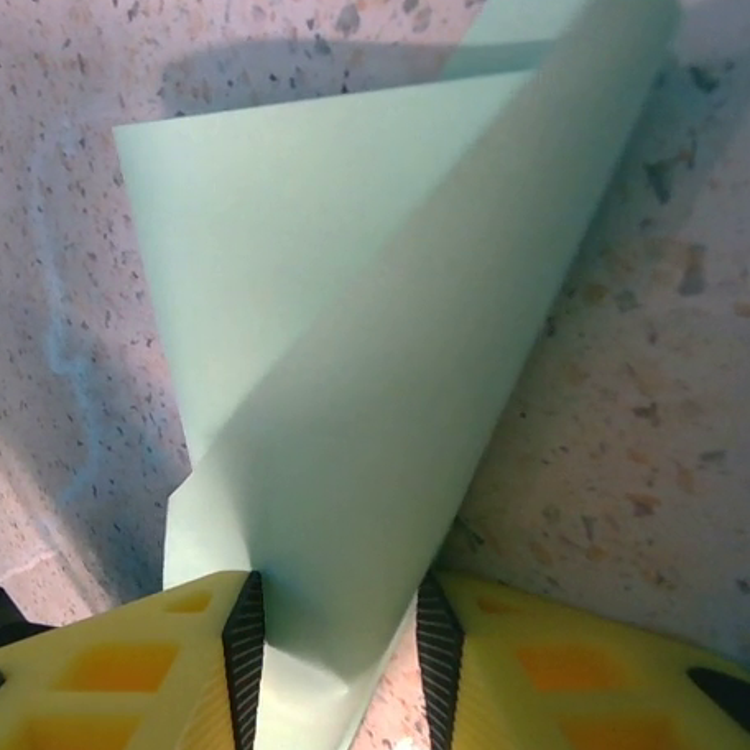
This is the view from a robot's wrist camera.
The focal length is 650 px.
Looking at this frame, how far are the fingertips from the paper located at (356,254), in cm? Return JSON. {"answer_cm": 5.0}
